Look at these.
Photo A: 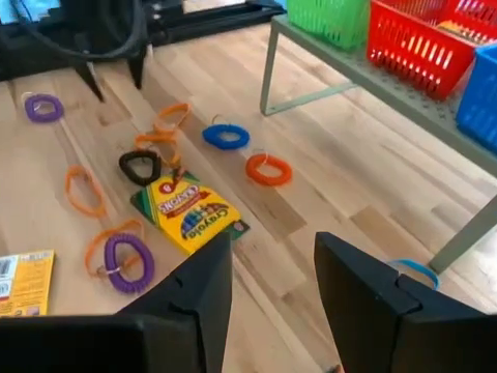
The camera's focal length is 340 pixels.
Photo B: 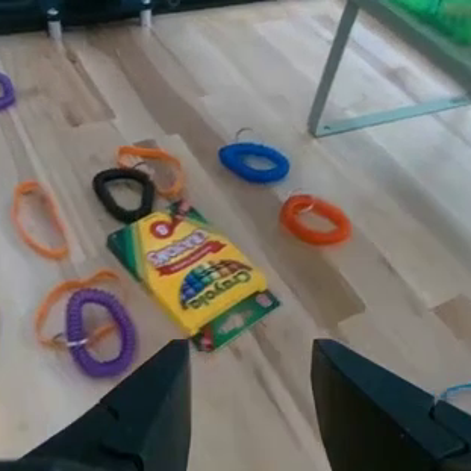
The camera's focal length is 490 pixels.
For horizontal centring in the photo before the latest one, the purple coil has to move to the right.
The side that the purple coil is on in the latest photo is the left.
